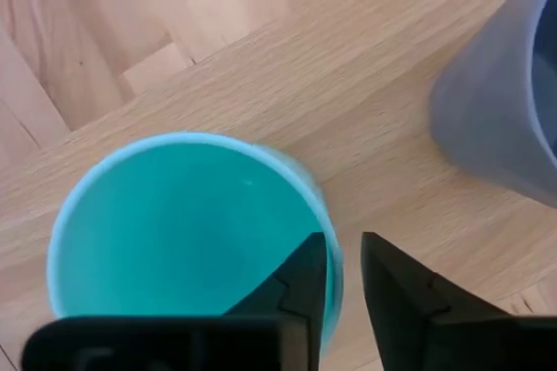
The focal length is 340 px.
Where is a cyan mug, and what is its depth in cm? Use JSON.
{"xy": [193, 210], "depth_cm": 16.3}
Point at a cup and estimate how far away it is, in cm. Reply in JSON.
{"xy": [532, 101], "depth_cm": 8.2}
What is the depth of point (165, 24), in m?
0.216
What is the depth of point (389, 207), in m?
0.184
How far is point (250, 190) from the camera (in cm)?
17.6
